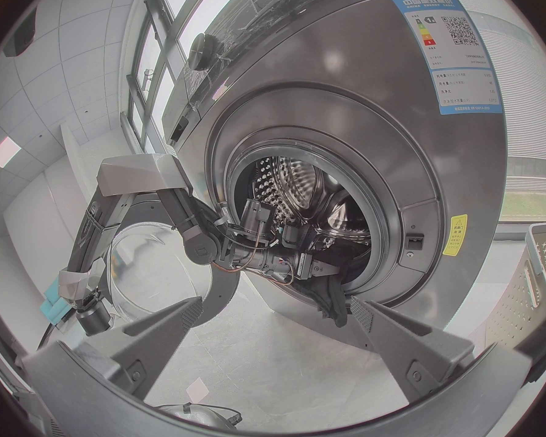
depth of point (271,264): 0.266 m
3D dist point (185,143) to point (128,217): 0.224 m
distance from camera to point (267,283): 0.487 m
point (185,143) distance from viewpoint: 0.320 m
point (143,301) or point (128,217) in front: point (128,217)
